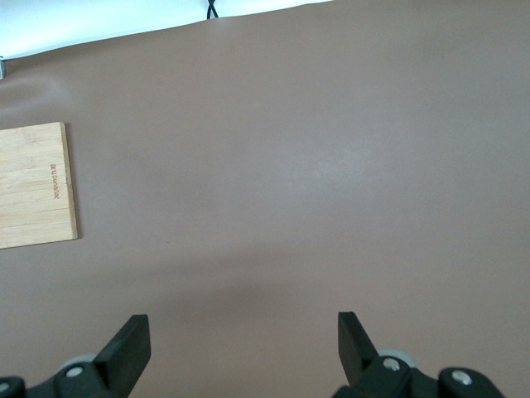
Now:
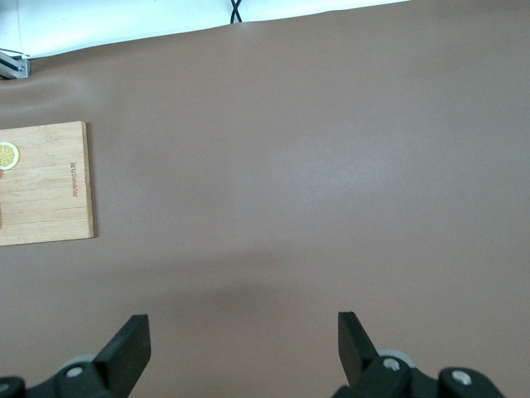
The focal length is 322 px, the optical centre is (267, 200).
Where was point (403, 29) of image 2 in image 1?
[378, 20]
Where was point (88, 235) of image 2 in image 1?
[71, 236]
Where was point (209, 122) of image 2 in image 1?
[190, 119]
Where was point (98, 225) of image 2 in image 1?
[82, 226]
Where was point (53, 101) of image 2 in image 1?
[30, 103]
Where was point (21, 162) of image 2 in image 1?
[0, 166]
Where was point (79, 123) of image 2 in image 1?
[58, 124]
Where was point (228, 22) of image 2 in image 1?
[204, 18]
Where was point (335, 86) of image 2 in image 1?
[313, 79]
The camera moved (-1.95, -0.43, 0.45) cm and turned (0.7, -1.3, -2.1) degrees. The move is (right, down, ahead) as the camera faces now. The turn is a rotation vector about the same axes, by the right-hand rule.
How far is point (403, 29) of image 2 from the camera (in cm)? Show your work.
Same point in image 1: (378, 20)
Lens distortion: small
With the camera's turn undone = (378, 20) rotated by (-0.7, 1.3, 2.1) degrees = (392, 28)
Shift in x = 392 − 403 = -11 px
Pixels from centre = 392 − 267 = 125 px
Depth = (focal length × move right − pixels from centre × move ahead) / shift = (322 × (-1.95) − 125 × 0.45) / (-11) = (-627.9 − 56.25) / (-11) = -684.15 / (-11) = 62.2 cm
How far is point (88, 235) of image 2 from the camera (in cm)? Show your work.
Same point in image 1: (71, 236)
Lens distortion: small
With the camera's turn undone = (71, 236) rotated by (-0.7, 1.3, 2.1) degrees = (79, 232)
Shift in x = 79 − 88 = -9 px, too small to triangulate
Depth ≈ 64.3 cm
